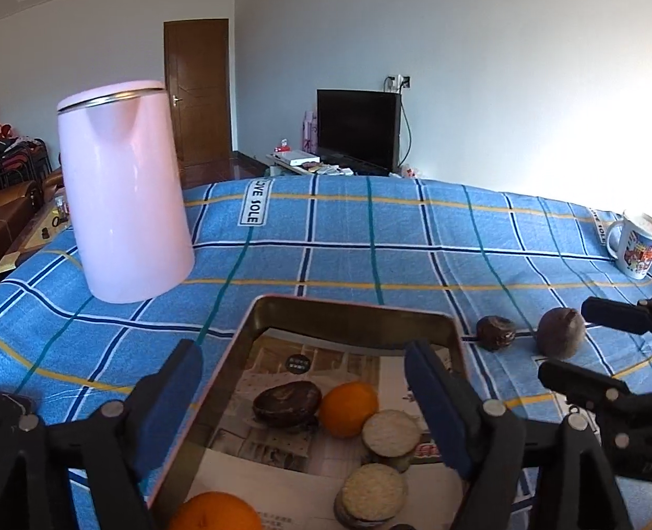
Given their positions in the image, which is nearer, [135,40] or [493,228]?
[493,228]

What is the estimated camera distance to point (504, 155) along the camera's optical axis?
47.82 inches

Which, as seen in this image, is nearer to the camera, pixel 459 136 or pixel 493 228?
pixel 493 228

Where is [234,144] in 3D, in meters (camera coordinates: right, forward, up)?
(-1.278, 4.170, 1.706)

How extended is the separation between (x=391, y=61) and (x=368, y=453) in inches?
76.88

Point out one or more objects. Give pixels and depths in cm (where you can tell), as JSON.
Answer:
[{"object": "printed mug", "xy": [638, 245]}, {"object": "metal tin tray", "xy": [352, 312], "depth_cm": 23.0}, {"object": "dark wrinkled fruit", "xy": [286, 403], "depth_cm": 17.2}, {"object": "tall pink kettle", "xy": [123, 199], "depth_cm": 24.4}]

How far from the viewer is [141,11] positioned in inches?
98.07

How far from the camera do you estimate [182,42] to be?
3.049m

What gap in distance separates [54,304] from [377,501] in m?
0.349

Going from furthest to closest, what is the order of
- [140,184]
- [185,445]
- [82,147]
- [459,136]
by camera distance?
1. [459,136]
2. [140,184]
3. [82,147]
4. [185,445]

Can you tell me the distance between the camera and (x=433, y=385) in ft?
0.298

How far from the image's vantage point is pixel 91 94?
0.188 meters

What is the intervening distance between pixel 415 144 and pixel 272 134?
77.62 inches

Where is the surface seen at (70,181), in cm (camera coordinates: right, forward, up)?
(-23.9, 22.1, 7.8)

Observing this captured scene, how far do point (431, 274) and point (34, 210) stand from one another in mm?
3386

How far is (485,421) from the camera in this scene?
7.1 cm

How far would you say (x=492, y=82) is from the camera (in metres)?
1.123

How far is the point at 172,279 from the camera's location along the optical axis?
0.310 m
